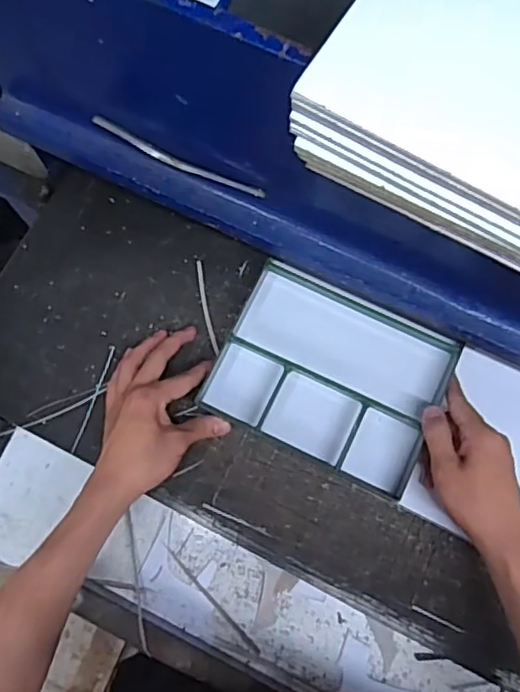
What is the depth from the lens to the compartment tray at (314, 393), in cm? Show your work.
Edge pixels: (219, 353), (419, 450)
True span across the line of sight ≈ 21.5 cm
Span in the image = √((419 − 219)² + (450 − 353)²) = 222 px
Focal length ≈ 610 px
Distance from the camera = focal length × true span / span in the image = 610 × 21.5 / 222 = 59.1 cm
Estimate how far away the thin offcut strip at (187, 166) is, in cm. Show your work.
Edge pixels: (91, 119), (264, 197)
True span across the line of sight ≈ 14.9 cm
Span in the image = √((264 − 91)² + (197 − 119)²) = 190 px
Distance from the camera = focal length × true span / span in the image = 610 × 14.9 / 190 = 47.8 cm
